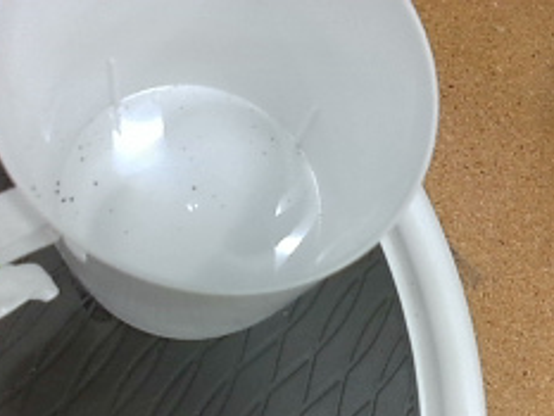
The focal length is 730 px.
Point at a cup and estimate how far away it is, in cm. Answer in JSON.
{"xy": [210, 153], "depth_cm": 18.5}
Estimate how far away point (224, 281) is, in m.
0.178
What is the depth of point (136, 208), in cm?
18.0
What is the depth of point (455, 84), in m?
0.447
